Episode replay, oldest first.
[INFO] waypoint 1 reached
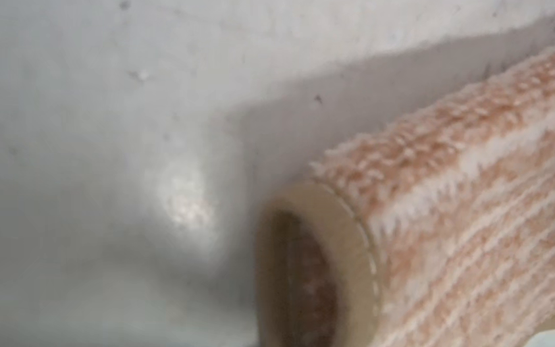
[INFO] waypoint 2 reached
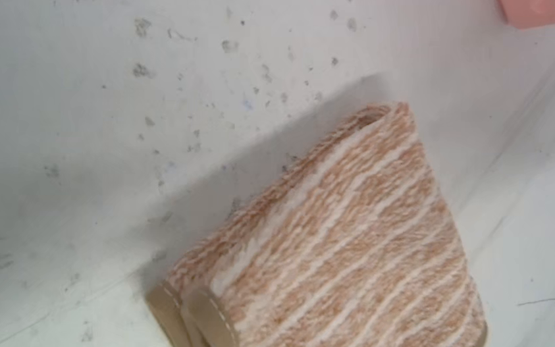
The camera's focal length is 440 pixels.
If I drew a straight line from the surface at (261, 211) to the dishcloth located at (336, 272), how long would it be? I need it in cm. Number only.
3.8

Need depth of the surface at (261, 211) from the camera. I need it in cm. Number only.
16.4

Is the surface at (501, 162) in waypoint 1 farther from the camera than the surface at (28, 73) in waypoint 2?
No

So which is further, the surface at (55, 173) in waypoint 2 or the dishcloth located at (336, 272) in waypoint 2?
dishcloth located at (336, 272) in waypoint 2

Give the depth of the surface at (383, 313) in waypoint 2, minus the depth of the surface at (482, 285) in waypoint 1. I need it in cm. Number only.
8.0

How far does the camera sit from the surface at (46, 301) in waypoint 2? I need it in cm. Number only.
13.1

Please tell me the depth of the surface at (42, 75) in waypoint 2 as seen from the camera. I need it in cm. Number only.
12.5

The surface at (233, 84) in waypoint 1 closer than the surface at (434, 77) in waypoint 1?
Yes

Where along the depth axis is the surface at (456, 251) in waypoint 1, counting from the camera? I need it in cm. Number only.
9.1

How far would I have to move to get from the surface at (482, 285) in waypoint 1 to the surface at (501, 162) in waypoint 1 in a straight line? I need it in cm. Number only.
3.6

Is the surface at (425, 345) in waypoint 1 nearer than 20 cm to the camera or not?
Yes

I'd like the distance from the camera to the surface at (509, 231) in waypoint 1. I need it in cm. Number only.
10.4

